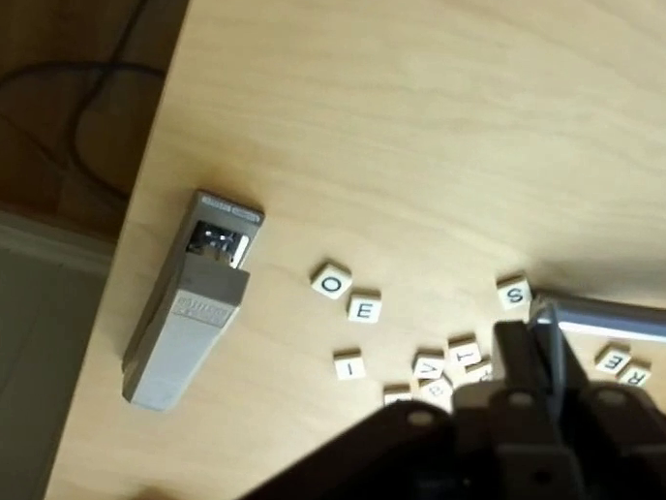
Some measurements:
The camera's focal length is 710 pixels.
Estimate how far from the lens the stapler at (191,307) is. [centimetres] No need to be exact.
36 centimetres
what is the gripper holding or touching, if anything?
The gripper overlaps the end of a silvery bar-like object, but I can't tell from this view if it's touching it.
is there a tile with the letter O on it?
Yes, there's a tile showing an O.
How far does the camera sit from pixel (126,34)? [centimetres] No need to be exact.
116 centimetres
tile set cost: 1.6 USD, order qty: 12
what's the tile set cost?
1.6 USD
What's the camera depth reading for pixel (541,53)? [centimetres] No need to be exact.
34 centimetres
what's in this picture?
A light wooden tabletop with a grey stapler, scattered letter tiles and a silvery bar-like object, with a black gripper at the bottom edge.
